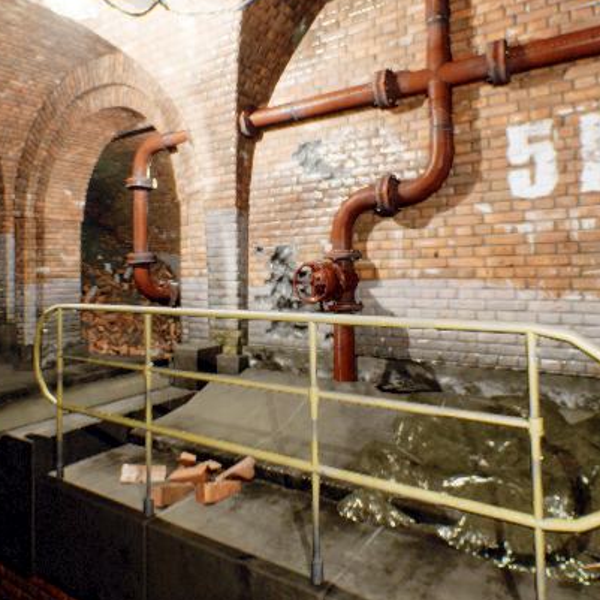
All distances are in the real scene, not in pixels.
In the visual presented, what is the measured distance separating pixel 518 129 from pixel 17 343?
8100 millimetres

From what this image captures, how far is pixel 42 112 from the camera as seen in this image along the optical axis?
738cm

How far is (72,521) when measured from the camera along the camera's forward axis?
354 cm

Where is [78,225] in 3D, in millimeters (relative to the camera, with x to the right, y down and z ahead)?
(-3931, -1359, 8304)

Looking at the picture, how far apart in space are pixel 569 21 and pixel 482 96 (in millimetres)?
808

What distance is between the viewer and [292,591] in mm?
2538

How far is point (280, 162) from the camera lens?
16.9 ft

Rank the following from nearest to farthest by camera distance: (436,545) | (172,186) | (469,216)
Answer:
1. (436,545)
2. (469,216)
3. (172,186)

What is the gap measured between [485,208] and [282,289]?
2244mm

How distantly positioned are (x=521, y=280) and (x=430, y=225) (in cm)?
90

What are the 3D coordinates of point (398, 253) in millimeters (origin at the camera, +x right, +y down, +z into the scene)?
(927, -460, 4517)

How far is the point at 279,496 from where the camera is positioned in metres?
3.45

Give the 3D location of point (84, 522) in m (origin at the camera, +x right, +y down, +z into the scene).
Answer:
(-1.49, 1.52, 3.46)

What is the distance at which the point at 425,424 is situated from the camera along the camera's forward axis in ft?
12.5

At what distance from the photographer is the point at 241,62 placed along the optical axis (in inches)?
186

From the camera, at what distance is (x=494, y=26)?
12.8 feet

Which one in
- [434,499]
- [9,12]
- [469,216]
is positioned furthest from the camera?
[9,12]

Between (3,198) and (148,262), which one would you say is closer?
(148,262)

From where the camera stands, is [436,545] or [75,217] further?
[75,217]

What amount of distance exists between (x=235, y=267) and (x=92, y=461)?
2.34 meters

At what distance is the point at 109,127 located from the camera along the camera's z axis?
24.7ft

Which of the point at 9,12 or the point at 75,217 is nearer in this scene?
the point at 9,12

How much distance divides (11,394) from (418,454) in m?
5.83
